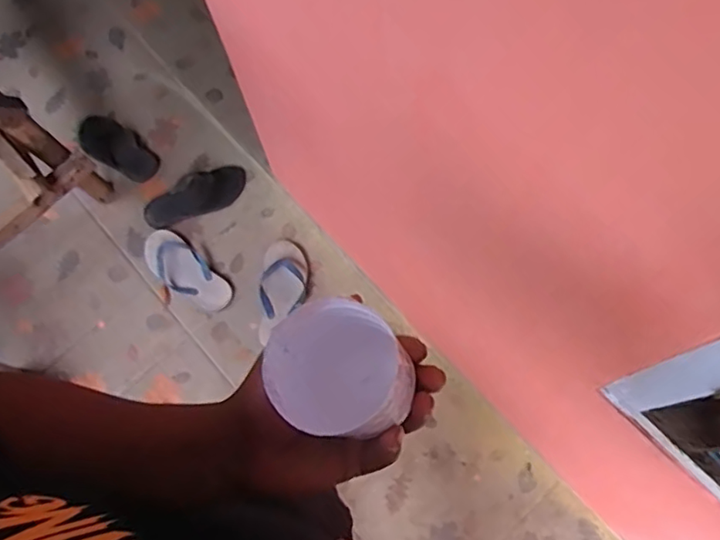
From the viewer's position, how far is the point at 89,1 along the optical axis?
5.296ft

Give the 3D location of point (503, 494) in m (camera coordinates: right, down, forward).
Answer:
(0.299, 0.468, 1.197)

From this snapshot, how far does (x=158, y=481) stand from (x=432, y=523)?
946 mm

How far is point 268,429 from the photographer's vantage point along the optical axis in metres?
0.37

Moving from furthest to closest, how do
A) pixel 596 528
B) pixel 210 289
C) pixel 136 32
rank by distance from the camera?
pixel 136 32
pixel 210 289
pixel 596 528

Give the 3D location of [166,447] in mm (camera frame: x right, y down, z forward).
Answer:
(-122, 113, 374)

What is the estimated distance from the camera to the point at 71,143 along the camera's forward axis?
1492 millimetres

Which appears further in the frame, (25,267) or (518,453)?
(25,267)

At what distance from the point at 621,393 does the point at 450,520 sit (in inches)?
24.31

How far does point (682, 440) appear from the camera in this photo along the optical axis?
660 mm

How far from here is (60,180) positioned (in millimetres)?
1201

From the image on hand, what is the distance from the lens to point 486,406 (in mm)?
1270

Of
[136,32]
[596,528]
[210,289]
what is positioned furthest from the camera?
[136,32]

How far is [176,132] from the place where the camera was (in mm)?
1502

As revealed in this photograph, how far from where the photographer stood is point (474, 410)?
1.27 meters

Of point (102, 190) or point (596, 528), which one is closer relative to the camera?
point (596, 528)

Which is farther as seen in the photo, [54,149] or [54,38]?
[54,38]

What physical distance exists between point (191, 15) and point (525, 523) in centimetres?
148.4

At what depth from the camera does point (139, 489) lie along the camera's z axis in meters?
0.37

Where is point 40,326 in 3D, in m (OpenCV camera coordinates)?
(-0.732, 0.131, 1.365)

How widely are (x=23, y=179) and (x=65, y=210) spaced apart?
1.007 ft

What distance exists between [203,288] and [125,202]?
335mm

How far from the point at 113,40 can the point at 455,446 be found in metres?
1.36
